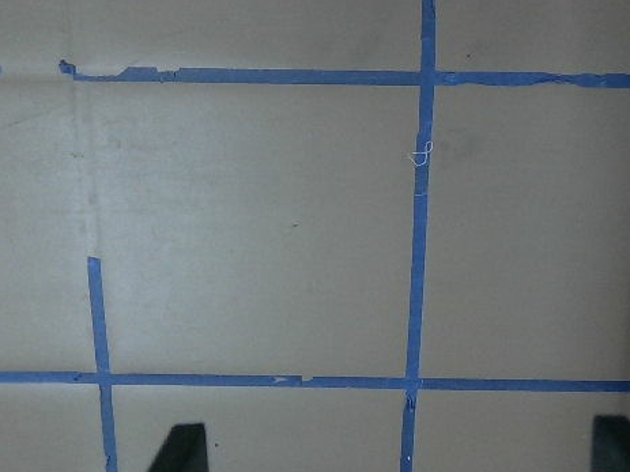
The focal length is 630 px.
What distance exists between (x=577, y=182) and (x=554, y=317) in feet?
0.353

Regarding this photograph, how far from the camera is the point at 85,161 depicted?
1.544 feet

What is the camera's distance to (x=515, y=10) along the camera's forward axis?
42.2 cm

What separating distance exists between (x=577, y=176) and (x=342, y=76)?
0.612ft

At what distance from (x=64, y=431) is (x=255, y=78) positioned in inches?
13.04

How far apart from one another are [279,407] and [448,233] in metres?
0.197

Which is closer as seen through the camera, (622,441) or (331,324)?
(622,441)

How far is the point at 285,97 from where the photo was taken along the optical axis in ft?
1.472

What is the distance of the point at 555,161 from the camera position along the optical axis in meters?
0.451

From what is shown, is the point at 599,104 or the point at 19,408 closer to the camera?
the point at 599,104

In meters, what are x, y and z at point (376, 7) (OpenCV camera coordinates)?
(0.042, -0.157, 0.427)

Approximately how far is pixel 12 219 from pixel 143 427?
0.643 ft

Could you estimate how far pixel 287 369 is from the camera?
1.680ft

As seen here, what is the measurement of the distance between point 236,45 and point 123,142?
0.357 ft

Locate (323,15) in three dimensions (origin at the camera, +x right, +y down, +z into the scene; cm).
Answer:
(0.6, -15.2, 43.1)

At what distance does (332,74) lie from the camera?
442 mm

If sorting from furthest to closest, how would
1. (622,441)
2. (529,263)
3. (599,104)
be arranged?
(529,263) > (599,104) > (622,441)

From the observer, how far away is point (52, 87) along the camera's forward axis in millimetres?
456

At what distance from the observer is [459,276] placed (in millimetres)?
481

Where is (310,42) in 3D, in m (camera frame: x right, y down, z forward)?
(-0.003, -0.135, 0.437)

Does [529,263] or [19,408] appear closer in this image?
[529,263]

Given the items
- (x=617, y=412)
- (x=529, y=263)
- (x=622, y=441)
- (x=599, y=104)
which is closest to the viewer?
(x=622, y=441)

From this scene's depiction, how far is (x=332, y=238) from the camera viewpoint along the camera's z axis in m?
0.478
